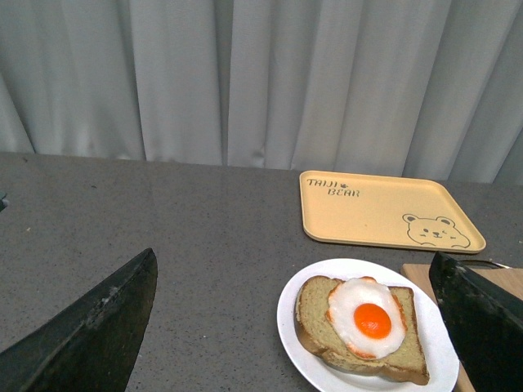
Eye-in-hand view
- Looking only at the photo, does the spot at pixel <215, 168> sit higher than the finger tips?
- Yes.
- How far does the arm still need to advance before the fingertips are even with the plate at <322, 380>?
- Around 11.3 centimetres forward.
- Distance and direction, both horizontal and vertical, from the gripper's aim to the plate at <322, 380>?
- Move 5.2 centimetres right and 25.3 centimetres down to align with the plate at <322, 380>.
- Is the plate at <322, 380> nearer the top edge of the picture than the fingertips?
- No.
